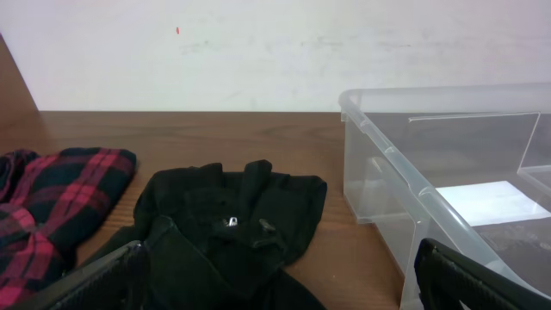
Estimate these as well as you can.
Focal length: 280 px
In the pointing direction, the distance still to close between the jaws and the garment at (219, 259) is 8.1cm.
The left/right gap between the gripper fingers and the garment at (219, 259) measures 4.3cm left.
